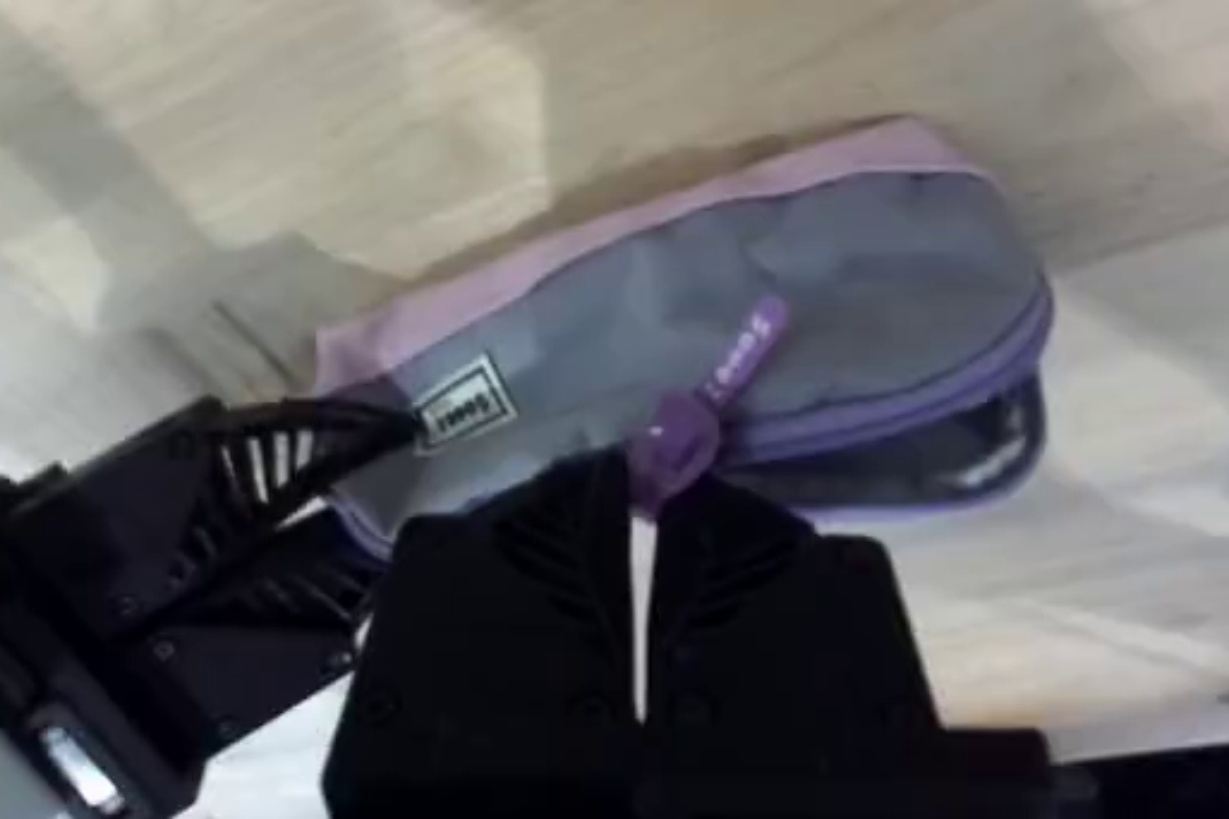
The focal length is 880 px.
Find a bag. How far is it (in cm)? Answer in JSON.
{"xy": [775, 331], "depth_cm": 21.3}
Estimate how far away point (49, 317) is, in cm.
31.1
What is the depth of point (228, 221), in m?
0.282
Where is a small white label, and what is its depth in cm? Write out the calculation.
Pixel: (465, 405)
Endpoints: (442, 380), (470, 436)
Size in the image = √((470 - 442)² + (436 - 380)²) = 63 px
Real size ≈ 1.9 cm
Distance = focal length × real size / size in the image = 880 × 1.9 / 63 = 26.5 cm
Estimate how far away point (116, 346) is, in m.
0.319
